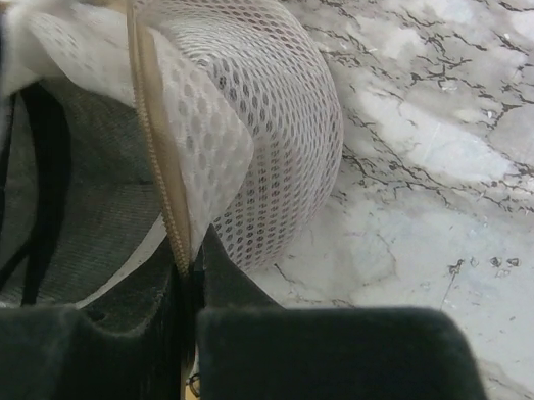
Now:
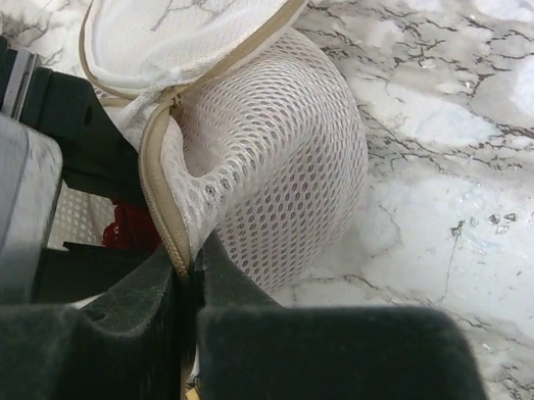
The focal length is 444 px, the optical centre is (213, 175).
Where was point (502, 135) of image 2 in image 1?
[519, 175]
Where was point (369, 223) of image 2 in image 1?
[364, 251]
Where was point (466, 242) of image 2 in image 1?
[463, 281]
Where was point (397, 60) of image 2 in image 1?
[415, 77]
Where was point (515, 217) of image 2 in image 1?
[517, 263]
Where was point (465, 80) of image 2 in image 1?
[487, 109]
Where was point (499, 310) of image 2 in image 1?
[487, 351]
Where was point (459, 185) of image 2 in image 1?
[465, 222]
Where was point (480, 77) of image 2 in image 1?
[505, 107]
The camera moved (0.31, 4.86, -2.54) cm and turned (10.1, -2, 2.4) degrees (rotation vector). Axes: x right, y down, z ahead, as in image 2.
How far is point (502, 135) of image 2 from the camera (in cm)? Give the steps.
Same point in image 1: (519, 175)
Lens distortion: small
Without the rotation = (519, 175) rotated by (-10.1, 2, -2.4) degrees = (548, 241)
Shift in y = 241 - 135 = 106 px
Pixels from centre = 241 - 175 = 66 px
Depth = (focal length * move down - pixels from centre * move ahead) / shift = (444 * 4.86 - 66 * (-2.54)) / 106 = (2157.84 - (-167.64)) / 106 = 2325.48 / 106 = 21.9 cm
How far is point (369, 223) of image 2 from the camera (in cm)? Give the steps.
Same point in image 1: (364, 251)
Lens distortion: small
Without the rotation = (364, 251) rotated by (-10.1, 2, -2.4) degrees = (394, 329)
Shift in y = 329 - 223 = 106 px
Pixels from centre = 329 - 175 = 154 px
Depth = (focal length * move down - pixels from centre * move ahead) / shift = (444 * 4.86 - 154 * (-2.54)) / 106 = (2157.84 - (-391.16)) / 106 = 2549 / 106 = 24.0 cm
